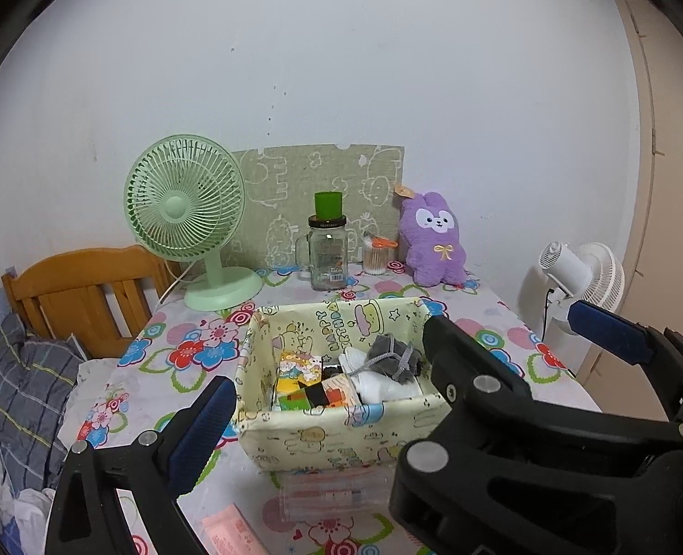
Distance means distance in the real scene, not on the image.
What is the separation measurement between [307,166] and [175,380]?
1.623 ft

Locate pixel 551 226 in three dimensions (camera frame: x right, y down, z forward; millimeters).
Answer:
(668, -177, 712)

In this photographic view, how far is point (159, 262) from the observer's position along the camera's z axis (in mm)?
583

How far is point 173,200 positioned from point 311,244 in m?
0.261

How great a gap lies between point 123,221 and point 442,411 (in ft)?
2.582

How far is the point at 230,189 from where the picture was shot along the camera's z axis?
404mm

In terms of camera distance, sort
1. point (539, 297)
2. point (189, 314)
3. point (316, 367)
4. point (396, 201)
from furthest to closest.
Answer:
point (539, 297), point (396, 201), point (189, 314), point (316, 367)

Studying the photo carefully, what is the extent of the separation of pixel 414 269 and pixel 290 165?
354 millimetres

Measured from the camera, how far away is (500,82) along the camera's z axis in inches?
20.65

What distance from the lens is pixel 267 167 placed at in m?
0.581

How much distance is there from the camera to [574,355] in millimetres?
980

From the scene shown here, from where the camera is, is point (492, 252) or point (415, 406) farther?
point (492, 252)

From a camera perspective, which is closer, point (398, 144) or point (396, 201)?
point (398, 144)

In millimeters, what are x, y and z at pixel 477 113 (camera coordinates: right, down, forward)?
(335, -420, 563)

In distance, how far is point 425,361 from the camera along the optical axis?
283mm

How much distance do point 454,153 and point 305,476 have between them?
69.9cm

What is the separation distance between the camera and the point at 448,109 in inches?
21.97

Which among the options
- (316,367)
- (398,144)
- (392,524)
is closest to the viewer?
(392,524)

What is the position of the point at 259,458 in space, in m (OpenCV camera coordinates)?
(-0.072, 0.152, 0.197)

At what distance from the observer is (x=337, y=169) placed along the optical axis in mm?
603

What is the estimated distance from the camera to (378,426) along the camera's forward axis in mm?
192

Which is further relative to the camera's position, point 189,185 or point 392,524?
point 189,185

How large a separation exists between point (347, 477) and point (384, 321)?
0.182 m
